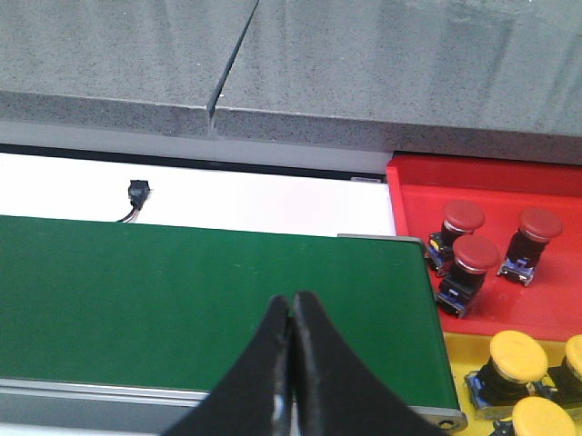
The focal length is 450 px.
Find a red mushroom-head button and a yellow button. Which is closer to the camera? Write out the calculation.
Red mushroom-head button: at (540, 224), depth ≈ 41.5 cm
Yellow button: at (520, 359), depth ≈ 31.3 cm
Compare the depths: 31.3 < 41.5
Closer to the camera: yellow button
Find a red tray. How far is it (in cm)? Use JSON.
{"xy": [544, 309], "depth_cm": 43.2}
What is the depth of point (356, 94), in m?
0.554
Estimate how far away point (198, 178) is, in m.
0.566
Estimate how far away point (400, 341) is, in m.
0.327
